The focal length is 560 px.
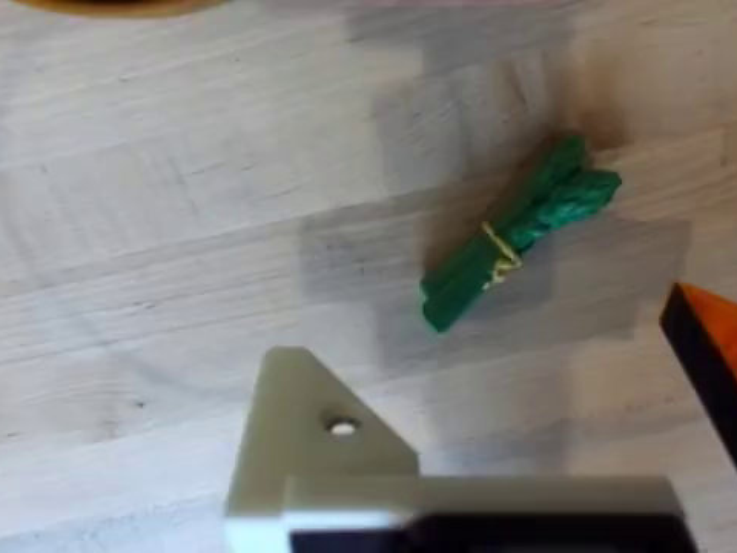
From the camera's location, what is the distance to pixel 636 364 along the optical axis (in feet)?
0.91

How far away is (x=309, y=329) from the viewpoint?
27.1 centimetres

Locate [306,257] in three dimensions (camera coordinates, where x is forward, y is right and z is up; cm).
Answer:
(25.8, -2.8, 0.9)

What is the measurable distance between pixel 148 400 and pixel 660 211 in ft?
0.86

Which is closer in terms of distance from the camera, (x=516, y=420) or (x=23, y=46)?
(x=23, y=46)

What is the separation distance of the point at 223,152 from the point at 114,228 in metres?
0.06

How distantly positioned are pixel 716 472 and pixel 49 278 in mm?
359

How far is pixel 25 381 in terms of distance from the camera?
28.4 centimetres

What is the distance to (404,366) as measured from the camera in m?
0.28

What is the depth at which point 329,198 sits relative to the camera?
0.816ft

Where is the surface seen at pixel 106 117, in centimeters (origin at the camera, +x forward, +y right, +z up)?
(23.9, -10.7, 6.5)

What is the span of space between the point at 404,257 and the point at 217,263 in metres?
0.09

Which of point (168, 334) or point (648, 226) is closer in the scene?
point (648, 226)

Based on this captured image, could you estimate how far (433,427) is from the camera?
0.29 m

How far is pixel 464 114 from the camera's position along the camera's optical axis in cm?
23.5

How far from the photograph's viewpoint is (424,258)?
0.845ft

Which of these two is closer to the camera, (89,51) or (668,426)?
(89,51)

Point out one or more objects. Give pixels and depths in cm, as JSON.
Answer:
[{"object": "vegetable", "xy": [518, 232], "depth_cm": 23.0}]
